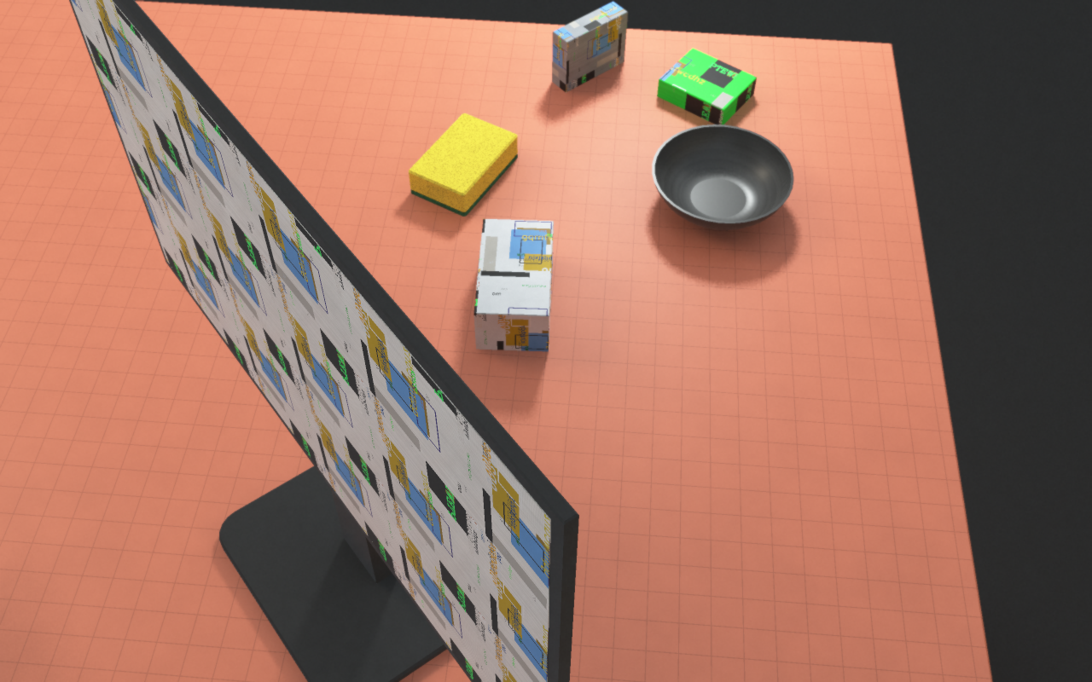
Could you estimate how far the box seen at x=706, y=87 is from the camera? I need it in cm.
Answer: 139
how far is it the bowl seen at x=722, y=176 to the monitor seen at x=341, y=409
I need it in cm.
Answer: 72
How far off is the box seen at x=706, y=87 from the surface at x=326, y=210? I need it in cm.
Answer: 47
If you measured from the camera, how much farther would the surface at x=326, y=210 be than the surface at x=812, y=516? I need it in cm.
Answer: 23
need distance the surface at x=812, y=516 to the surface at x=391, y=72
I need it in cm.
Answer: 76
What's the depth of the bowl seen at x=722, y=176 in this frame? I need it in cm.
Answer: 133
